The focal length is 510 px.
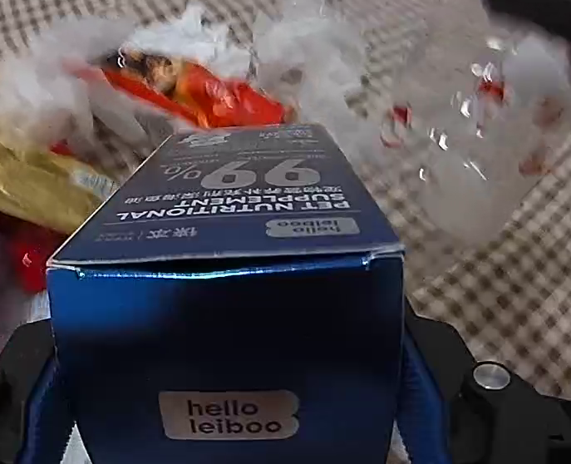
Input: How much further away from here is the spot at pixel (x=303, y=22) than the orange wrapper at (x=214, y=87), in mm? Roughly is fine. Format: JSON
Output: {"result_mm": 59}
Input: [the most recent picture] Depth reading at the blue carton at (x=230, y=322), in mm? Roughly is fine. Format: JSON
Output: {"result_mm": 85}
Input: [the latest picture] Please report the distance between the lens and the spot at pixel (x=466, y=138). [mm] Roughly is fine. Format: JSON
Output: {"result_mm": 159}
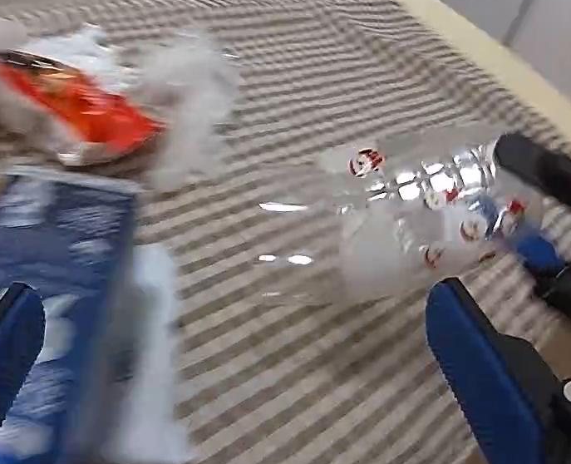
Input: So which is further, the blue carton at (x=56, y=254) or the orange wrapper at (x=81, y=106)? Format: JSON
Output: {"result": "orange wrapper"}
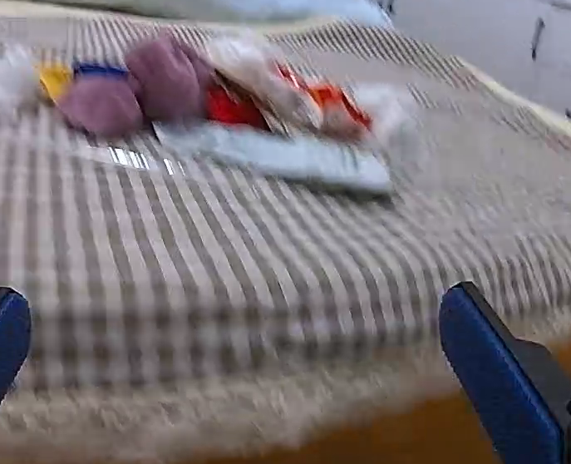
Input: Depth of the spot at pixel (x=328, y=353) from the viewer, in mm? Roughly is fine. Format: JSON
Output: {"result_mm": 230}
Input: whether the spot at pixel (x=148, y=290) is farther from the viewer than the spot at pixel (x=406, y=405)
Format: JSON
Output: {"result": false}
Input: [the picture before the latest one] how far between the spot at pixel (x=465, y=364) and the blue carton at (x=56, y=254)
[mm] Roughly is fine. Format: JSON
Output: {"result_mm": 145}
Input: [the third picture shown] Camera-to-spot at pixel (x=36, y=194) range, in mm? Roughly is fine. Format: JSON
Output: {"result_mm": 236}
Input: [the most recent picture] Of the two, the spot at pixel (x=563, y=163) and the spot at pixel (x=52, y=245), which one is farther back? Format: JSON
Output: {"result": "spot at pixel (x=563, y=163)"}
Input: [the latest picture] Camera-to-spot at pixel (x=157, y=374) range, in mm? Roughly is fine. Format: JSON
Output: {"result_mm": 197}
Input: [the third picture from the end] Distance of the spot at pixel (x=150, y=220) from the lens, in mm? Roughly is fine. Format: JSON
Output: {"result_mm": 101}
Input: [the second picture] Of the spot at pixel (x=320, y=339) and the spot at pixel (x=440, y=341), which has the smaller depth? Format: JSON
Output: {"result": "spot at pixel (x=440, y=341)"}
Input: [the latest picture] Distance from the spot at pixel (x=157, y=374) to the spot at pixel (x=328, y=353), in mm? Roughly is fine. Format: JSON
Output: {"result_mm": 77}
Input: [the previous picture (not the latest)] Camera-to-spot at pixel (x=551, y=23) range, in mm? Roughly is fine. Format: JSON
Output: {"result_mm": 1016}
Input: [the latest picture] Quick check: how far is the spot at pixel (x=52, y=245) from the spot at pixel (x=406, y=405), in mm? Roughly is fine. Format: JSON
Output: {"result_mm": 196}
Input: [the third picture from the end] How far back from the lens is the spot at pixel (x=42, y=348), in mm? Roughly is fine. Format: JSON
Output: {"result_mm": 90}
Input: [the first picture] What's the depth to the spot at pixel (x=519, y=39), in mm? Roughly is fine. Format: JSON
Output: {"result_mm": 134}
